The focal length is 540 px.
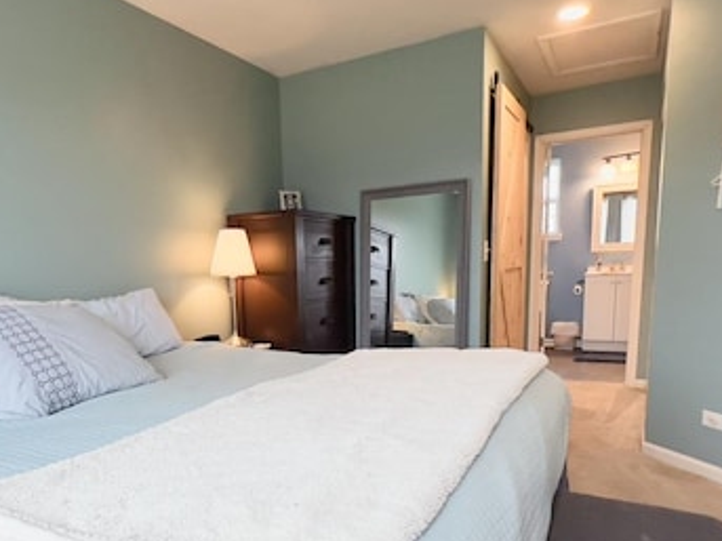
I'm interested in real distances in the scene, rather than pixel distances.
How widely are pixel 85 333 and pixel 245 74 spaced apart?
2.61 m

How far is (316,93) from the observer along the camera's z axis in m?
4.06

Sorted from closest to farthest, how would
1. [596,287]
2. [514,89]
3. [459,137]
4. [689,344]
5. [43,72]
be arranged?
[43,72] → [689,344] → [459,137] → [514,89] → [596,287]

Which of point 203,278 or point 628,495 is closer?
point 628,495

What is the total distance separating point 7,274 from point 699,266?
10.6 ft

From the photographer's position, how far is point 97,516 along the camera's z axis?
2.35ft

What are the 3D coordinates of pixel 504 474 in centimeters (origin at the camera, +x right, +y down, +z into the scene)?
(28, 41, 105)

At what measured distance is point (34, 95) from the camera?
2380 mm

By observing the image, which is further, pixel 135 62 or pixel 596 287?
pixel 596 287

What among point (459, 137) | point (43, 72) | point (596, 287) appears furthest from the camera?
point (596, 287)

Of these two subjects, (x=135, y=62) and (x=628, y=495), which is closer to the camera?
(x=628, y=495)

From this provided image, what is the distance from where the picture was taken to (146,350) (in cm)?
223

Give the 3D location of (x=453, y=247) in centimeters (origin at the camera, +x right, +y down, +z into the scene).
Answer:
(57, -12, 366)

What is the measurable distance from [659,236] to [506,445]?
2.36 meters

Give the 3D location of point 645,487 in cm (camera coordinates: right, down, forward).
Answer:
(131, 103, 256)

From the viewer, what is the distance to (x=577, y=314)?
6769 millimetres

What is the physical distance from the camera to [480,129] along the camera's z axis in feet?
11.7

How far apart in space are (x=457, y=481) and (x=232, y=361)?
4.60 ft

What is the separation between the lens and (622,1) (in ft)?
11.2

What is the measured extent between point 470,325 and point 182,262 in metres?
1.87

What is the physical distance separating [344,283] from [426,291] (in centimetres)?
57

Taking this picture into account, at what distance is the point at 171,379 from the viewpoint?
1792 mm

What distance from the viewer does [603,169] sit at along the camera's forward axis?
22.0 feet
